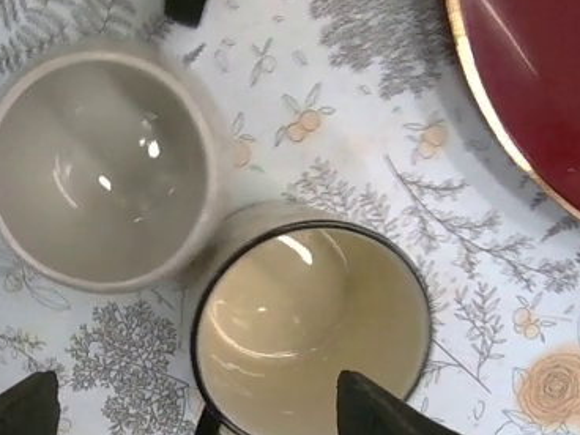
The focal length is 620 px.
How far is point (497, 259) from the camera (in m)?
0.309
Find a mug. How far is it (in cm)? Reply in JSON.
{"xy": [98, 164], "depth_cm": 28.2}
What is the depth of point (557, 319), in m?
0.319
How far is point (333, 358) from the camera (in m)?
0.263
